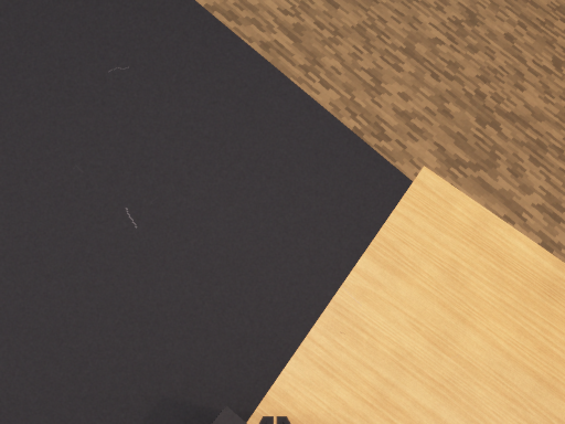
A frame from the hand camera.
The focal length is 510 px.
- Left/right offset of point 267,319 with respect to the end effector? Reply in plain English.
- It's 0.5 cm to the left.
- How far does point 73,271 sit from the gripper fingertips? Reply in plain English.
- 18.6 cm away.
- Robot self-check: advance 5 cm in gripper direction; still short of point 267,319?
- yep
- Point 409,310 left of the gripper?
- nope
